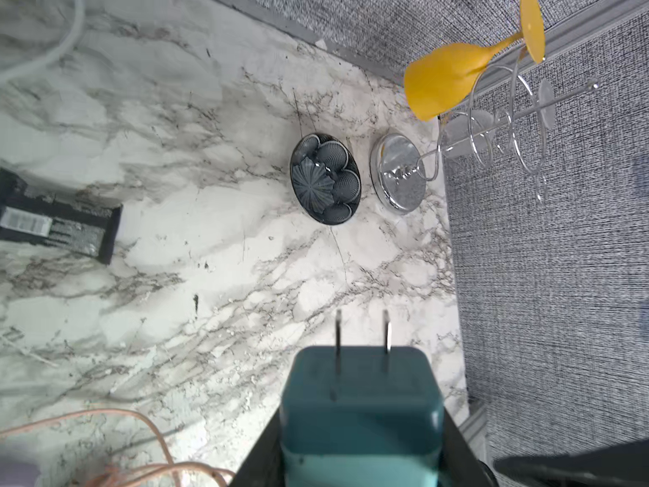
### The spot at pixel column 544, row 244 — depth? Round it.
54 cm.

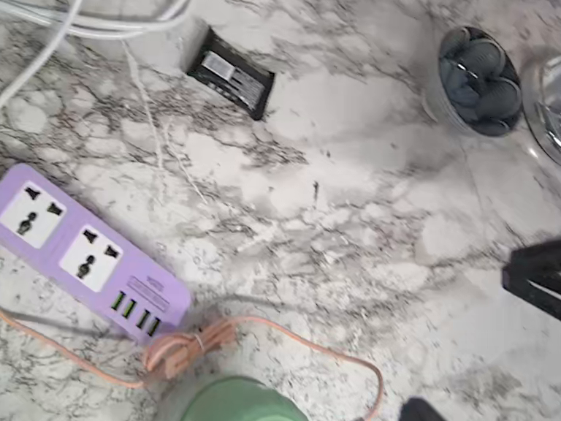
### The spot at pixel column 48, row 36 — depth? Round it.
36 cm.

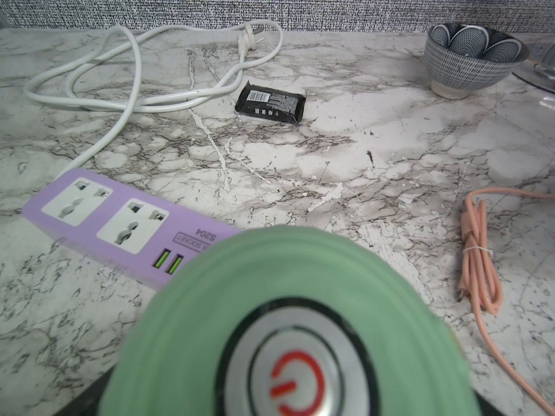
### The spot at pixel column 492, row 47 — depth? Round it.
31 cm.

